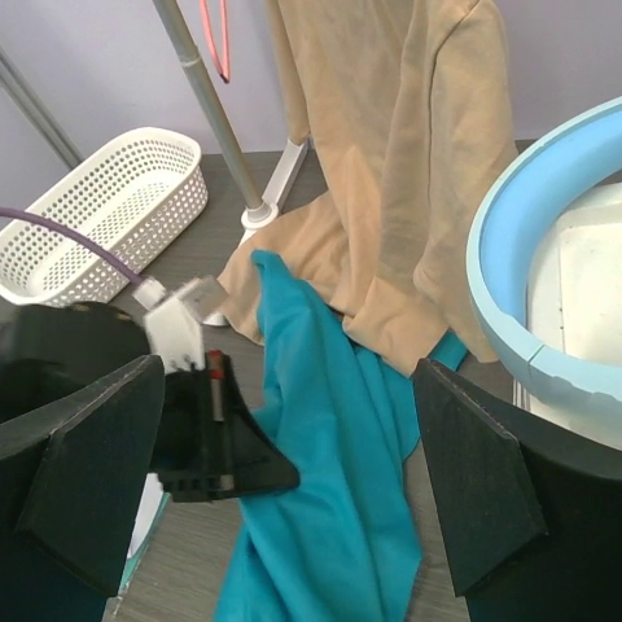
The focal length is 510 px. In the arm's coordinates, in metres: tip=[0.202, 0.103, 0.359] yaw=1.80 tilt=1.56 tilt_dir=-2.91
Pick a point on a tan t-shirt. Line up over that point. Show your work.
Tan t-shirt: at (397, 144)
Where the gripper would land: (427, 594)
Offset right in the picture ~ 0.046 m (measured parallel to the ground, though from here the point appears left of the landing spot)
Offset up in the picture ~ 0.244 m
Picture right, in the arm's axes = (cos(yaw), sin(yaw)) = (cos(1.80), sin(1.80)) = (-0.227, 0.974)
Picture up, in the arm's axes = (-sin(yaw), cos(yaw)) = (-0.974, -0.227)
Move = offset right * picture right + offset up * picture up = 0.046 * (-0.227, 0.974) + 0.244 * (-0.974, -0.227) = (-0.248, -0.011) m
Goal = tip + move = (0.202, 0.103) + (-0.248, -0.011) = (-0.046, 0.092) m
Length of the move = sqrt((-0.248)**2 + (-0.011)**2) = 0.248 m
Lined up before the move (within 0.02 m)? 0.248 >= 0.02, so no
